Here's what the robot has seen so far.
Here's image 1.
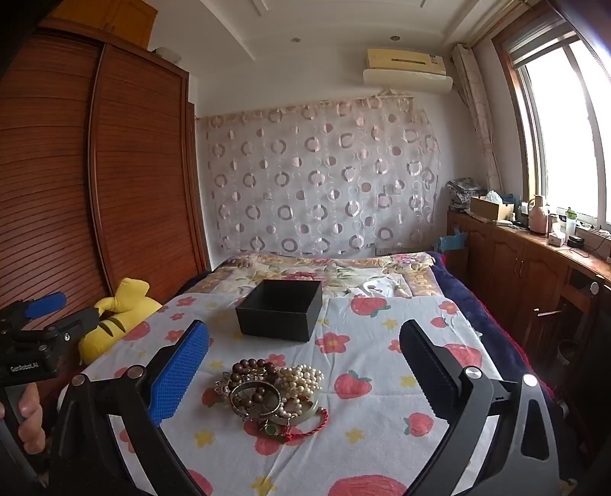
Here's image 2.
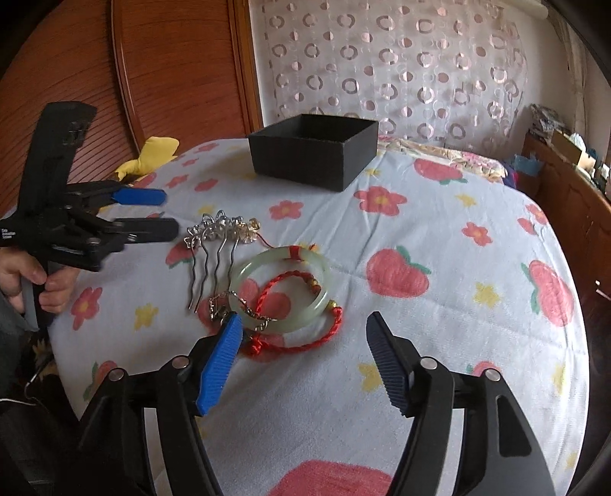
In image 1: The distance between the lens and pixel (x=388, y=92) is 1735 millimeters.
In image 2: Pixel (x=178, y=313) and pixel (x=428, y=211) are 244 millimeters apart.
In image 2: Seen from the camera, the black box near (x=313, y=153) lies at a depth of 230 millimeters.
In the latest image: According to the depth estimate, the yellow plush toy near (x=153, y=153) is 573 millimeters from the camera.
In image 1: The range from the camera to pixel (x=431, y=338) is 334 millimeters.
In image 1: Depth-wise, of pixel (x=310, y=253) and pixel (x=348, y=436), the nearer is pixel (x=348, y=436).
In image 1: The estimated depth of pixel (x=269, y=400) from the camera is 246 millimeters.
